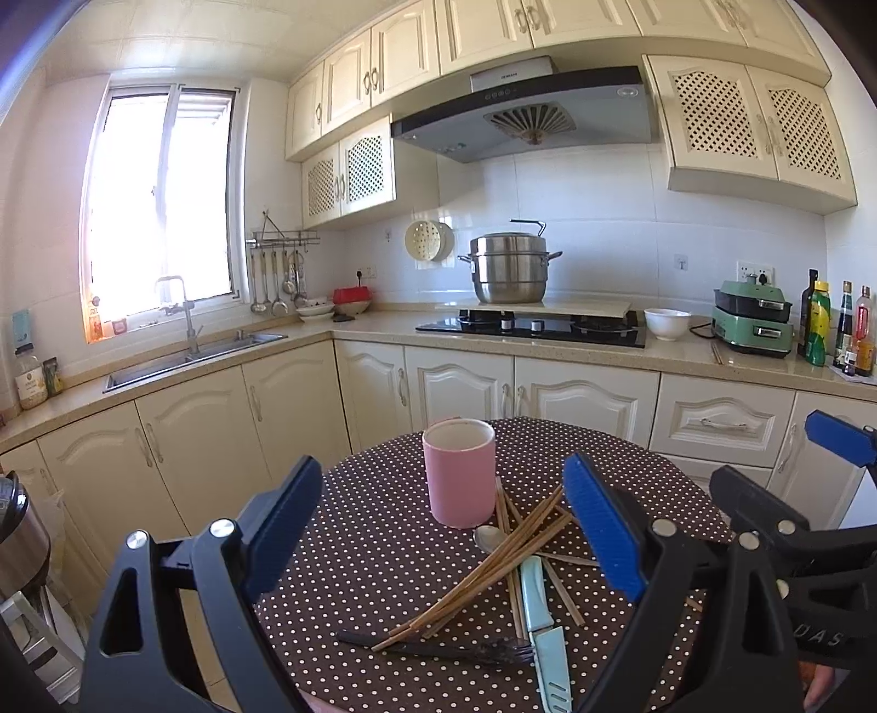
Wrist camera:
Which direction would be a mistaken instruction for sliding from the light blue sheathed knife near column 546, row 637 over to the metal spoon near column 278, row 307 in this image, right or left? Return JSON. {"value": "right"}
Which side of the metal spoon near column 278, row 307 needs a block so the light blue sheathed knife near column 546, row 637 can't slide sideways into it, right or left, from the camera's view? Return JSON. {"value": "right"}
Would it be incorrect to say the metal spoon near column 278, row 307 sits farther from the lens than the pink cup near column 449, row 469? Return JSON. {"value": "no"}
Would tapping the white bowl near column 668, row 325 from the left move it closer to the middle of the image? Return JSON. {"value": "no"}
